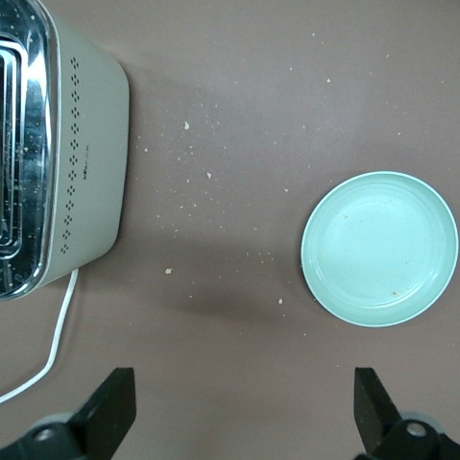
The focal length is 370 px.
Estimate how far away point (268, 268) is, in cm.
48.6
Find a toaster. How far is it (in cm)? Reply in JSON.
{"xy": [45, 96], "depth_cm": 27.3}
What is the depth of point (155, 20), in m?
0.432
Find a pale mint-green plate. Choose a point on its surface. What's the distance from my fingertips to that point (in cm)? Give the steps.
Where the fingertips would meet: at (245, 375), depth ~ 16.4 cm
Pale mint-green plate: at (379, 249), depth ~ 48.3 cm
Forward = object depth - fingertip depth = 48.3 - 16.4 = 31.9 cm
Right of the fingertips ~ 15.4 cm
Down from the fingertips ~ -4.4 cm
Total distance = sqrt(forward**2 + right**2 + down**2) = sqrt(31.9**2 + 15.4**2 + (-4.4)**2) = 35.7 cm
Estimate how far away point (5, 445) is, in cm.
51.7
